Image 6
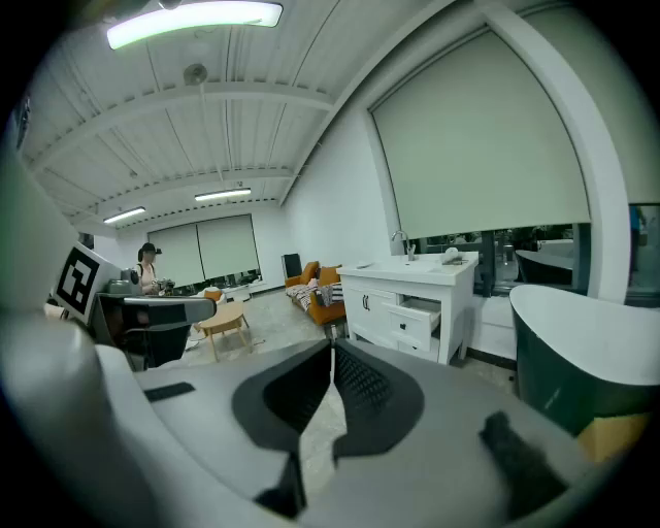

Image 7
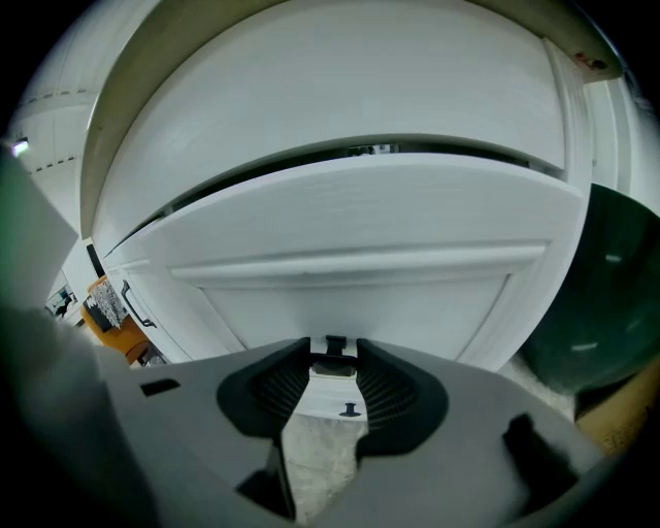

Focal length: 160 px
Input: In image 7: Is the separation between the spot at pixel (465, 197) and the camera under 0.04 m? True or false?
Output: False.
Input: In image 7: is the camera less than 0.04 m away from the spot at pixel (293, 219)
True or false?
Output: False.
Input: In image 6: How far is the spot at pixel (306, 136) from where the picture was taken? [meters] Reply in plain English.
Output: That's 2.2 m.
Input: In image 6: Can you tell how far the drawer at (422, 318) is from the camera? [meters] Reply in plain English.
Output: I'd say 0.6 m.
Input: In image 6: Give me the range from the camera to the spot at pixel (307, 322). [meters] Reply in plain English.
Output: I'd estimate 2.3 m.
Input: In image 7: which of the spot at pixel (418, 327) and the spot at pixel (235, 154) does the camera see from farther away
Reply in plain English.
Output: The spot at pixel (418, 327) sits farther back.
